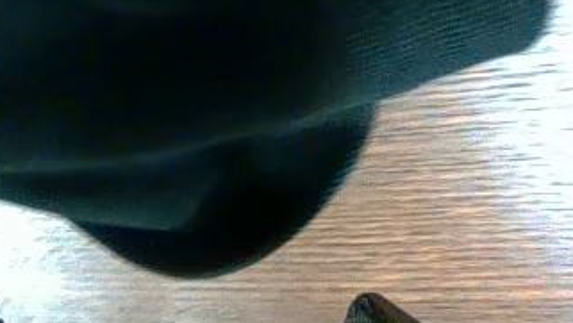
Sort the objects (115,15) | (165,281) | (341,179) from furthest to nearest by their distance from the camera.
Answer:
(165,281) → (341,179) → (115,15)

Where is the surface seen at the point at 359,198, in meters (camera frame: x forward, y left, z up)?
(0.128, -0.014, -0.008)

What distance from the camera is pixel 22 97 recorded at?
0.103m

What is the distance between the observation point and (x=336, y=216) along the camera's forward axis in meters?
0.131

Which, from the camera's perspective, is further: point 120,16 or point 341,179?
point 341,179

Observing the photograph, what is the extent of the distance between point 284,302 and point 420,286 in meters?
0.032

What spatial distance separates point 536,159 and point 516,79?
0.72 inches

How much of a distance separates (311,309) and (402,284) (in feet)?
0.076

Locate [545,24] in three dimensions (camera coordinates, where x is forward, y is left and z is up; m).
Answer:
(0.102, -0.041, 0.023)

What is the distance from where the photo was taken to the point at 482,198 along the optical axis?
126 millimetres

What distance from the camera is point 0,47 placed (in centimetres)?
9.7

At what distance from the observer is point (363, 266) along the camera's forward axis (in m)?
0.140

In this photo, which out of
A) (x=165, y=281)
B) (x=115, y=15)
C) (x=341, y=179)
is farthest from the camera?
(x=165, y=281)

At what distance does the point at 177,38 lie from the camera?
96mm

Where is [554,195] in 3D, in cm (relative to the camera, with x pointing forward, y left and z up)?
(12.4, -5.0, -0.6)

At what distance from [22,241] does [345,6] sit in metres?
0.106

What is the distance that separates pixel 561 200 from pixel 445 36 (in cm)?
4.9

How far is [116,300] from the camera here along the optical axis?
15.5 cm

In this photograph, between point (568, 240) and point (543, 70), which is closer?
point (543, 70)

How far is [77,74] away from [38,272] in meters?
0.075

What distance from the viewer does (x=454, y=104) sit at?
0.112 metres

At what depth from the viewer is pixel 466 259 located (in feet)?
0.447

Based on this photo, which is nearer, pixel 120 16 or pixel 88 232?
pixel 120 16
